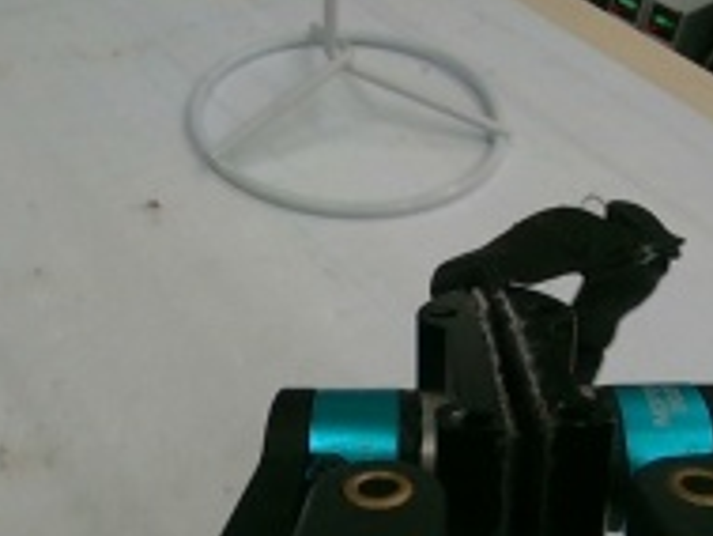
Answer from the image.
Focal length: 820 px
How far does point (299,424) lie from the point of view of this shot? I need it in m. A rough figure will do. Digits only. 0.09
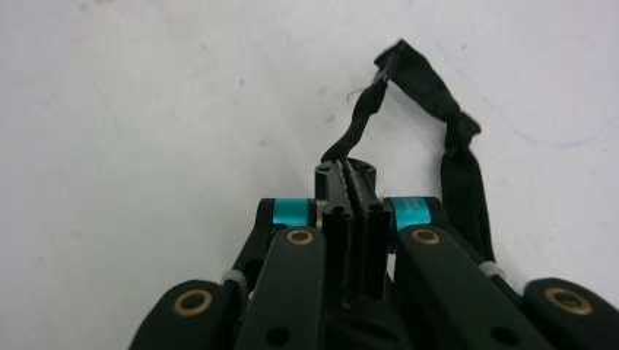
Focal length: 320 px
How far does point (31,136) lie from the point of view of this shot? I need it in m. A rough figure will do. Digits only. 0.13
